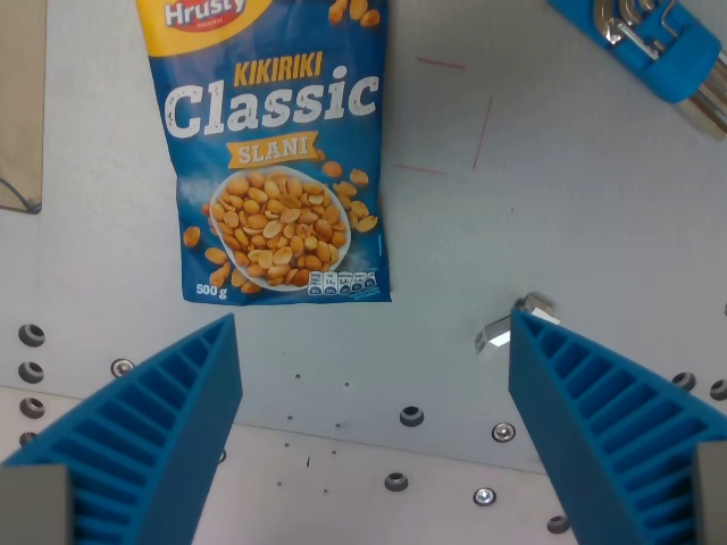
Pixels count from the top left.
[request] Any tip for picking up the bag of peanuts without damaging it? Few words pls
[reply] Grip gently, avoid puncturing the bag.
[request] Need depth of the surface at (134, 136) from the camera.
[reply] 42.9 cm.
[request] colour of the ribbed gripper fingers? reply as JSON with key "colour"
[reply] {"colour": "blue"}
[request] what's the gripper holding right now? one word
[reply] Nothing
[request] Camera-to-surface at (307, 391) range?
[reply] 51.1 cm.
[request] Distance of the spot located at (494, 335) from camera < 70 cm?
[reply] Yes.
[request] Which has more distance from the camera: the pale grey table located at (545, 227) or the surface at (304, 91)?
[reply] The pale grey table located at (545, 227).
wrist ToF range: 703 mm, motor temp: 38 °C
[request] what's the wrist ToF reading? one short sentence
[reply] The wrist ToF range reads 703 mm.
